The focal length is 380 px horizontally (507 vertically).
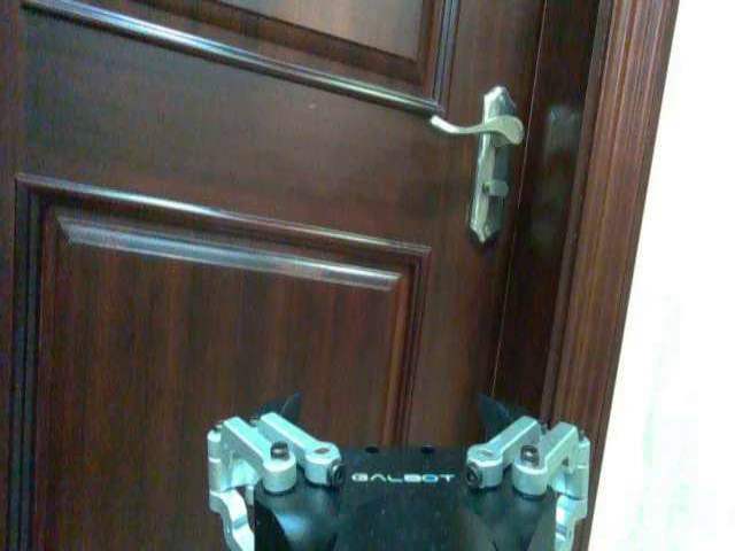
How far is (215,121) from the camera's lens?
0.40m

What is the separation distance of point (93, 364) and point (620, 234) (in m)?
0.58

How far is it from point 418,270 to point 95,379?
0.39 m

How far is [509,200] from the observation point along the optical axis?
47.8cm

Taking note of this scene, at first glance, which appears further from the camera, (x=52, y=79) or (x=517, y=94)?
(x=517, y=94)

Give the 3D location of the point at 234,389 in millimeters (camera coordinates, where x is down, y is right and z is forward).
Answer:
(99, -168, 442)

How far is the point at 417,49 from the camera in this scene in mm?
446

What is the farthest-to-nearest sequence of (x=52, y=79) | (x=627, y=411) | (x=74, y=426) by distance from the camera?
(x=627, y=411) > (x=74, y=426) > (x=52, y=79)

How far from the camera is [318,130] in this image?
0.43 meters

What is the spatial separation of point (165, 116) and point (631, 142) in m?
0.49

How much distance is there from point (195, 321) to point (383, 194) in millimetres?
246

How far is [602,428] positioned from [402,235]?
276mm

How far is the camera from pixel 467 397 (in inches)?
19.83

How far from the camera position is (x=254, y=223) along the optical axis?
42.5 cm

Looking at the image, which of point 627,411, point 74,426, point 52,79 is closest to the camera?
point 52,79

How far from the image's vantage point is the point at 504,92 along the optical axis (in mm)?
466

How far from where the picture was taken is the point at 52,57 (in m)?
0.36

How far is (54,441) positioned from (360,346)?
352 mm

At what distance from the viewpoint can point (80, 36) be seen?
368mm

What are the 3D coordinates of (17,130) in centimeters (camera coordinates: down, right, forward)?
(-11.2, -35.8, 36.5)

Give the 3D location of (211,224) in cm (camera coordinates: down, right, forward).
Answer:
(-4.7, -18.4, 41.6)

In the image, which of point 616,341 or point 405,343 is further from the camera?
point 405,343

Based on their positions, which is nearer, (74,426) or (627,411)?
(74,426)
